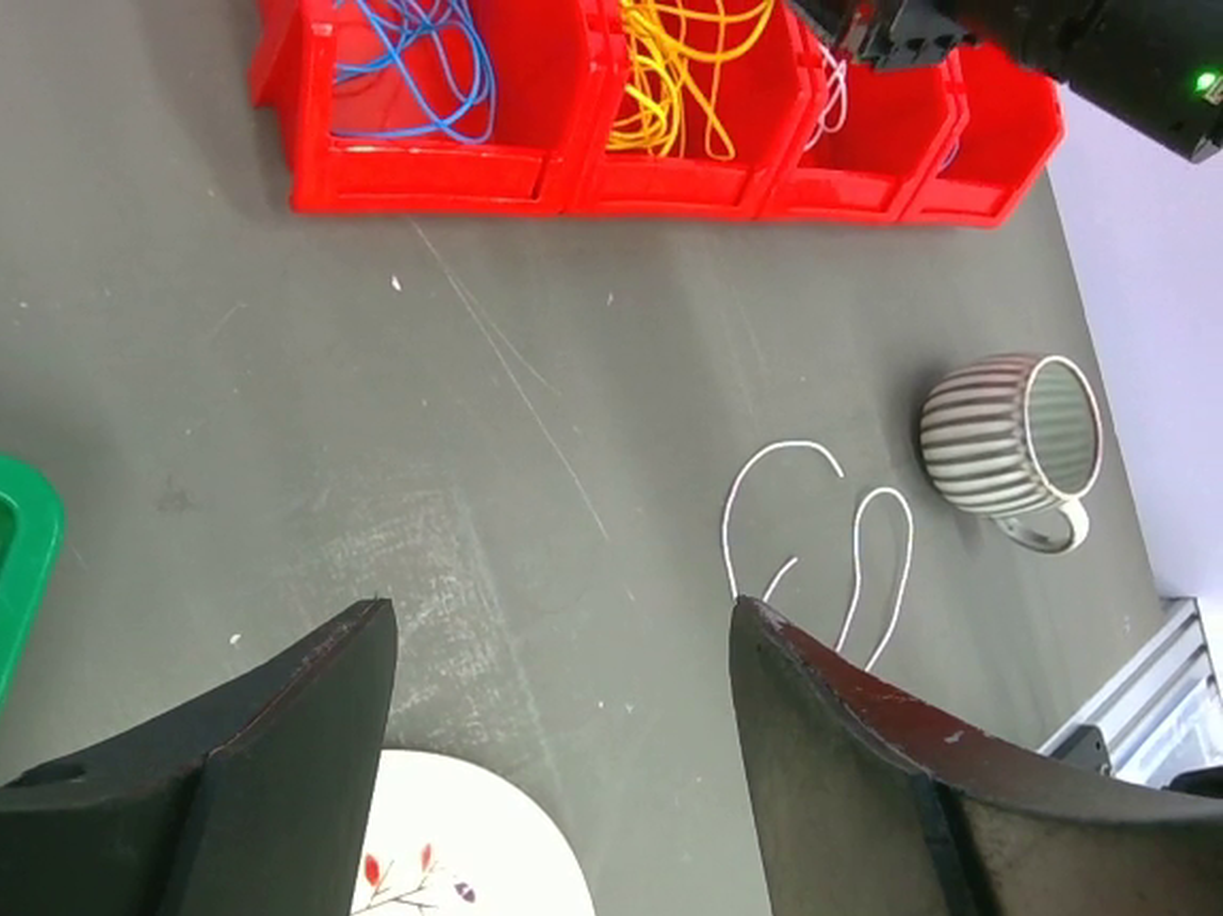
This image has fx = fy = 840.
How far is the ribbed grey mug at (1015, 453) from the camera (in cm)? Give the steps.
Actual size ≈ 10.9 cm
Opposite edges: (923, 453), (1100, 453)
Apparent size = 1100 - 923 = 177 px
Depth = focal length * actual size / apparent size = 840 * 10.9 / 177 = 51.7 cm
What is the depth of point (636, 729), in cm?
40.0
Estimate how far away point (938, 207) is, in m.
0.508
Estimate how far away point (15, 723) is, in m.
0.270
